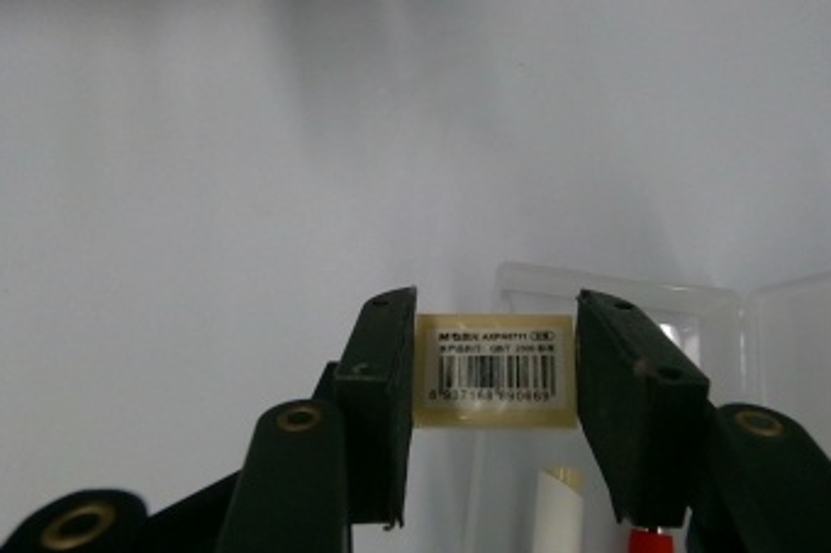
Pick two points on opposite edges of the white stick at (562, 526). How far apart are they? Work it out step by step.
Real size ~ 1.2 cm
Edges: (534, 525), (580, 527)
Size in pixels = sqrt((580 - 534)**2 + (527 - 525)**2) = 46 px
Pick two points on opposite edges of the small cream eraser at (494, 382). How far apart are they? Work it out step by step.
Real size ~ 1.8 cm
Edges: (494, 315), (494, 427)
Size in pixels = 427 - 315 = 112 px
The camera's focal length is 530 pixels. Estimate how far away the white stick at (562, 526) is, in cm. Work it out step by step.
Depth = focal length * real size / size in pixels = 530 * 1.2 / 46 = 13.8 cm
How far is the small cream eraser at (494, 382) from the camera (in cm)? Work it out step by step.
Depth = focal length * real size / size in pixels = 530 * 1.8 / 112 = 8.5 cm
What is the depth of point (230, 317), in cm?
16.7
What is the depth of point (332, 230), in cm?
17.8
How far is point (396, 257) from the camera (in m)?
0.17
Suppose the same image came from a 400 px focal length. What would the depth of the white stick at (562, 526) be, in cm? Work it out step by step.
Depth = focal length * real size / size in pixels = 400 * 1.2 / 46 = 10.4 cm
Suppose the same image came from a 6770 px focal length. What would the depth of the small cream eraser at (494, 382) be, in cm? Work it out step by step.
Depth = focal length * real size / size in pixels = 6770 * 1.8 / 112 = 108.8 cm
